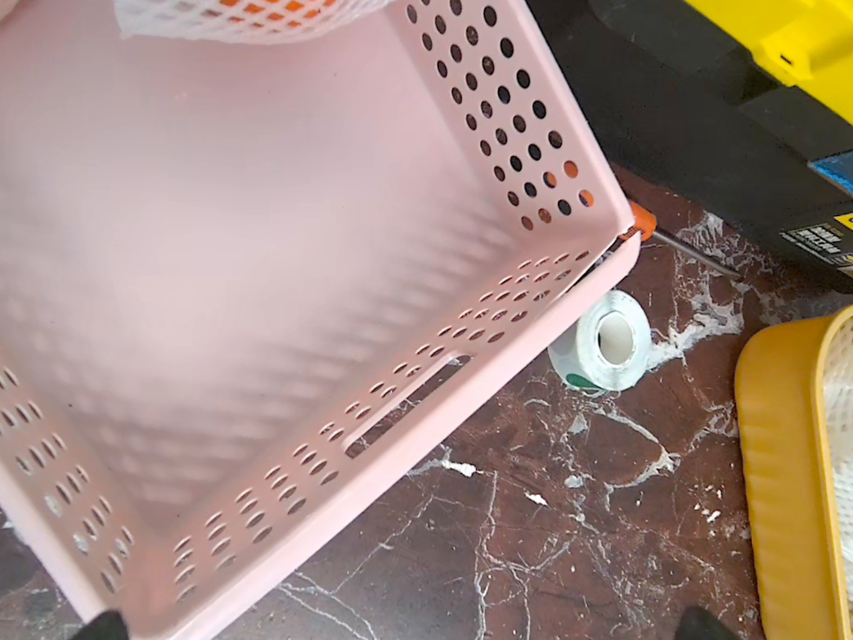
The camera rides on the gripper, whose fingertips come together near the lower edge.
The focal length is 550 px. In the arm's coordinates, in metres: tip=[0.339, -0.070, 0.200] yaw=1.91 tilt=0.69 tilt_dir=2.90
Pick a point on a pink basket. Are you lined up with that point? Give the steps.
Pink basket: pixel (164, 254)
Going straight down, the gripper lands at: (250, 475)
Error right in the image ≈ -0.037 m
Error up in the image ≈ 0.093 m
Image right, in the arm's axes = (cos(yaw), sin(yaw)) = (cos(1.91), sin(1.91)) = (-0.333, 0.943)
Image up, in the arm's axes = (-sin(yaw), cos(yaw)) = (-0.943, -0.333)
Move = error right × image right + error up × image up = -0.037 × (-0.333, 0.943) + 0.093 × (-0.943, -0.333) = (-0.075, -0.066) m
New position = tip + move = (0.339, -0.070) + (-0.075, -0.066) = (0.264, -0.136) m
Distance to move = √((-0.075)² + (-0.066)²) = 0.100 m
Lined up (within 0.02 m)? 0.100 ≥ 0.02, so no
